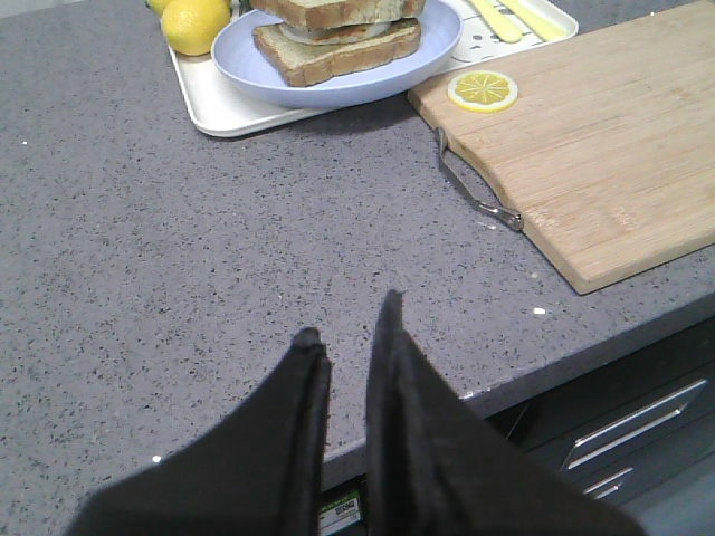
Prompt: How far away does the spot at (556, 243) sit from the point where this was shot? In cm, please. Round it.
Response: ~34cm

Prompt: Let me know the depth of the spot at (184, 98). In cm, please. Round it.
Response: ~51cm

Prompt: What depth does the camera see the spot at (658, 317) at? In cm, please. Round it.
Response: ~32cm

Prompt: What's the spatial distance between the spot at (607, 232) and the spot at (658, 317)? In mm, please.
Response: ~59mm

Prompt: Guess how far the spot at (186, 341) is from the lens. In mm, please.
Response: ~332mm

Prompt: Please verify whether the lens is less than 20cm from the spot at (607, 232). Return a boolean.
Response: false

